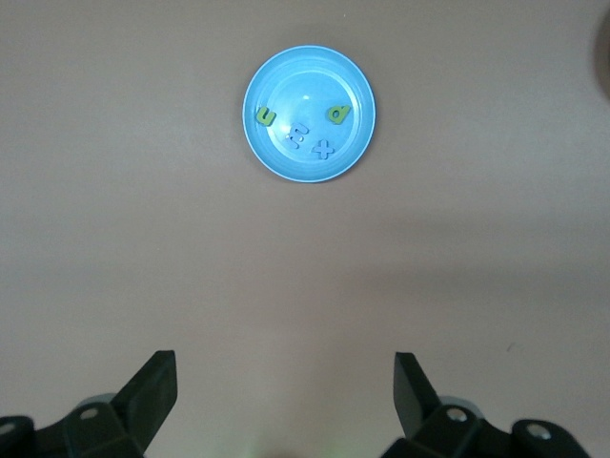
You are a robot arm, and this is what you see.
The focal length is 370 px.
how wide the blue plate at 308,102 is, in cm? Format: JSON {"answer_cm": 19.8}
